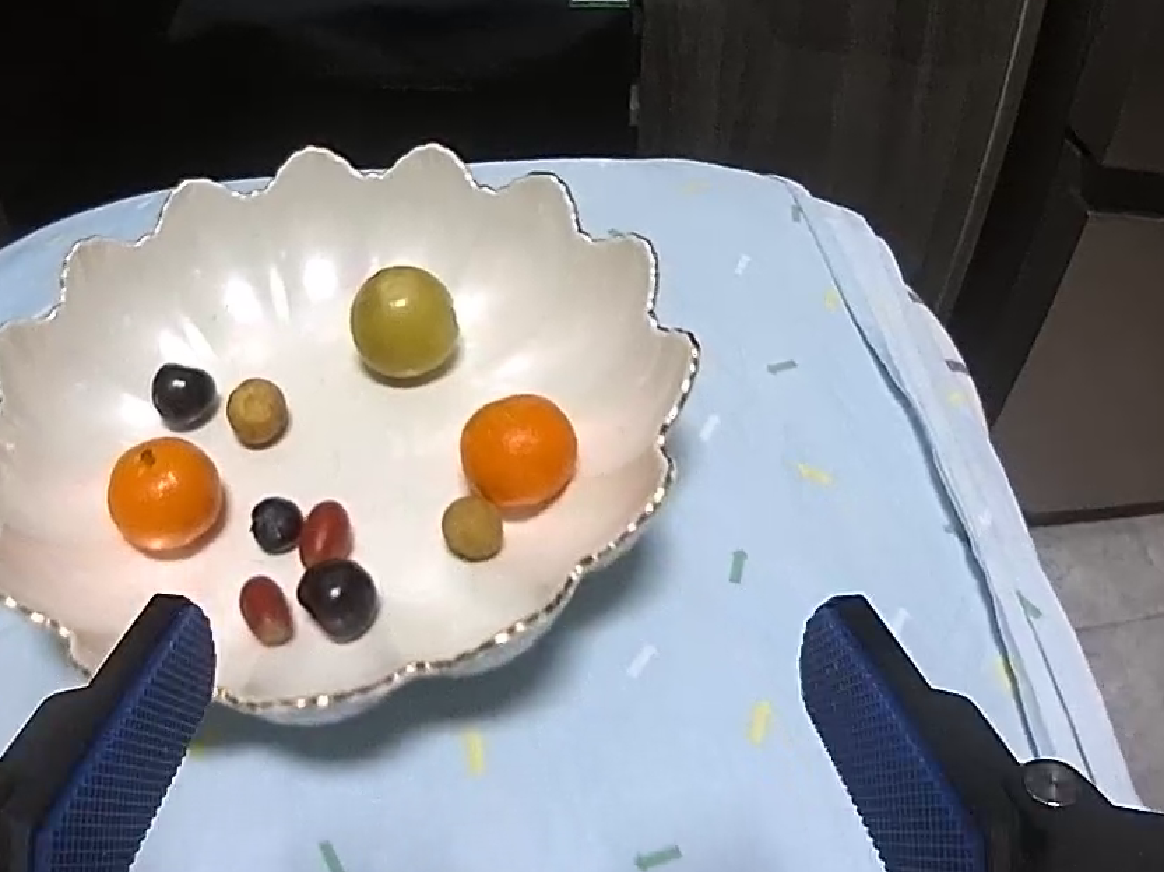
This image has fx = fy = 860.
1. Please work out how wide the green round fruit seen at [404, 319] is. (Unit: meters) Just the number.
0.045
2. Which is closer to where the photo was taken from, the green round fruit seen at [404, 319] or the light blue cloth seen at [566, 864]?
light blue cloth
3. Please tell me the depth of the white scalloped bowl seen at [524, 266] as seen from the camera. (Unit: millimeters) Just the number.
385
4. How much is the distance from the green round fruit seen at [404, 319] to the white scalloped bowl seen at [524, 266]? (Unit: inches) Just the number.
2.5
